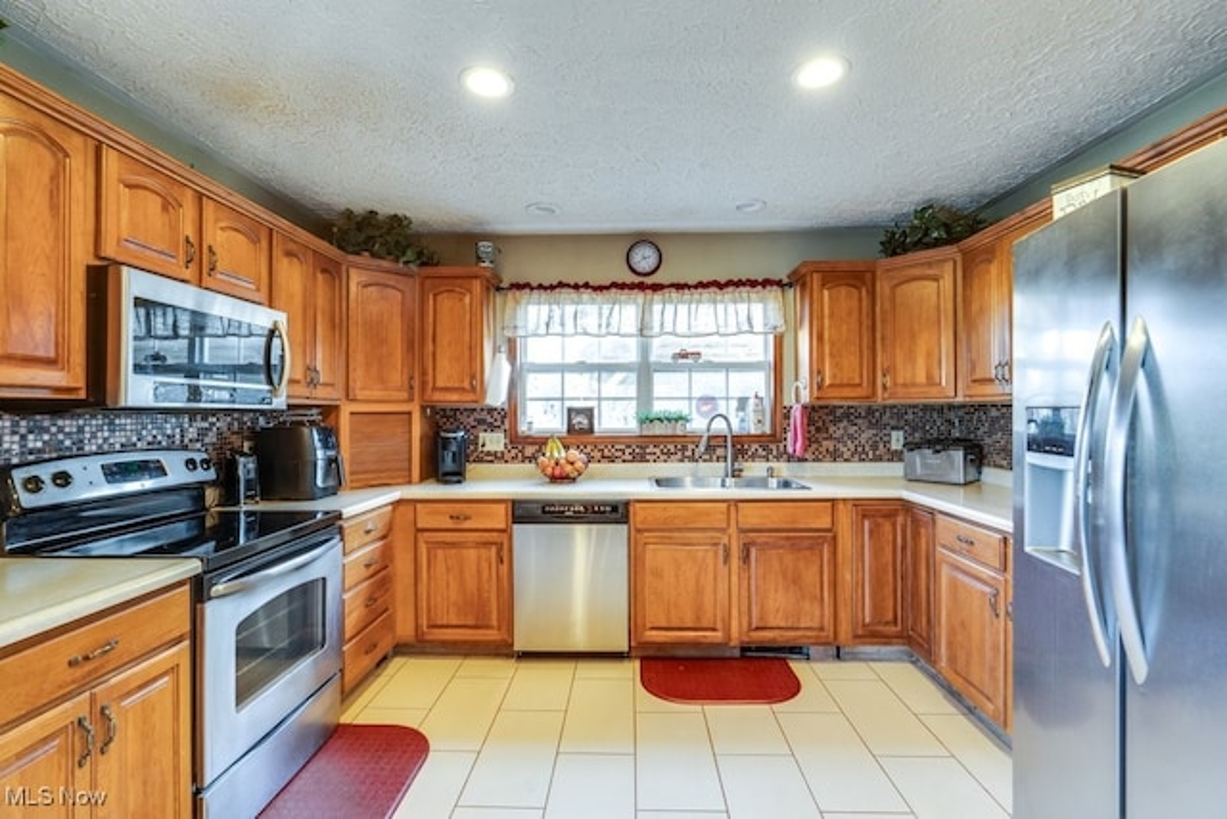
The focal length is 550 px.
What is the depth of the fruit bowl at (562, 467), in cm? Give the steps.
Opposite edges: (538, 471), (588, 460)
Real size ≈ 28.7 cm
Apparent size = √((588 - 538)² + (471 - 460)²) = 51 px
Distance = focal length · real size / apparent size = 550 · 28.7 / 51 = 309.5 cm
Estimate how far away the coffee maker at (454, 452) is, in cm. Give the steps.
Opposite edges: (452, 429), (452, 483)
Real size ≈ 30.2 cm
Apparent size = 483 - 429 = 54 px
Distance = focal length · real size / apparent size = 550 · 30.2 / 54 = 307.6 cm
